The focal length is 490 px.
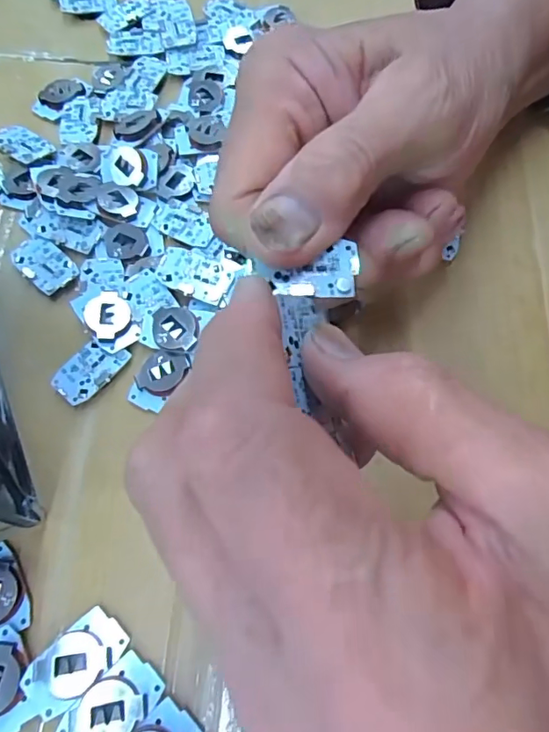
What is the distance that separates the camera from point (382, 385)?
0.336ft

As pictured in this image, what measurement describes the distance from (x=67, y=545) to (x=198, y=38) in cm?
24.9

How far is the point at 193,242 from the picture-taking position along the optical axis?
21.4 centimetres

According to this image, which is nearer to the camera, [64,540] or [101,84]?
[64,540]

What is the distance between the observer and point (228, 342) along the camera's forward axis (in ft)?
0.295

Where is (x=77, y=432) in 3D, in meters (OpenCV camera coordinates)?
(-0.075, 0.025, 0.190)

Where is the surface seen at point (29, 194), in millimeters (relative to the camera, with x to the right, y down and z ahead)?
(-111, -78, 226)

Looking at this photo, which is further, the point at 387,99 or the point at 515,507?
the point at 387,99

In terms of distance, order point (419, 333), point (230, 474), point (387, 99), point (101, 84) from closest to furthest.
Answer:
point (230, 474)
point (387, 99)
point (419, 333)
point (101, 84)

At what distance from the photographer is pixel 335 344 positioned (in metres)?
0.118

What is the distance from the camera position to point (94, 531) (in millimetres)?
177

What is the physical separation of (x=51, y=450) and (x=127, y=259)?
84 millimetres

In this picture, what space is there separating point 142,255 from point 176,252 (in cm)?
1.9

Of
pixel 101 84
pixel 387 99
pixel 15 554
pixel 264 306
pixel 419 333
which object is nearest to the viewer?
pixel 264 306

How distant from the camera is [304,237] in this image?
0.420 feet

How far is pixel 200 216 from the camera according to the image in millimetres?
218

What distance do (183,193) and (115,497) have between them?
134mm

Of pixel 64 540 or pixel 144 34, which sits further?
pixel 144 34

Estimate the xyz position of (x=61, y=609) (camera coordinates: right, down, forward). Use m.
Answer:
(-0.071, 0.081, 0.168)

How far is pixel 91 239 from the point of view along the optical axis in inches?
8.56

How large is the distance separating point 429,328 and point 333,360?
10.5 cm

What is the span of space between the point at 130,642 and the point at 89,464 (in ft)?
0.206

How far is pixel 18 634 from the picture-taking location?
0.535 feet
